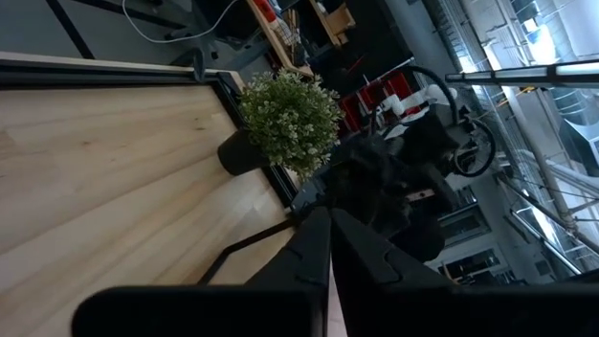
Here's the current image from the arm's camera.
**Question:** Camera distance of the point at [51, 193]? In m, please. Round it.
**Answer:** Approx. 0.27 meters

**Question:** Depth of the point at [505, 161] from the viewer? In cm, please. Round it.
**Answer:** Approx. 479 centimeters

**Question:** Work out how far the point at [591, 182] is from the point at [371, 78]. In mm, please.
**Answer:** Approx. 2807 millimeters

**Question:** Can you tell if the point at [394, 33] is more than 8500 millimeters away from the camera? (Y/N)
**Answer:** N

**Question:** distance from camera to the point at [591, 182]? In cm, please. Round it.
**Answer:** Approx. 346 centimeters

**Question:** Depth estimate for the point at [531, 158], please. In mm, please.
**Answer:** Approx. 4321 millimeters

